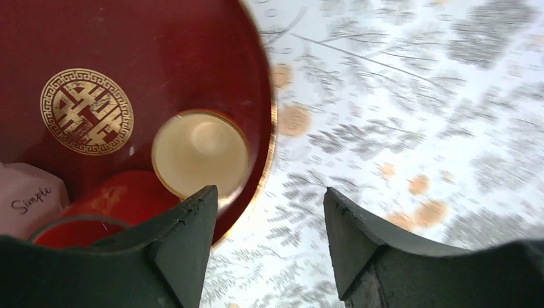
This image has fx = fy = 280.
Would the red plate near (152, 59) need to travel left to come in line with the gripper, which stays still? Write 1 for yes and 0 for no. 0
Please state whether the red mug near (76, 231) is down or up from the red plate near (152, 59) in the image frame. down
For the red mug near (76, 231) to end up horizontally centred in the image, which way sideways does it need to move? right
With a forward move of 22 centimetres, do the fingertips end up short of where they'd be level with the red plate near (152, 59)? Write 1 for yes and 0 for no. 0
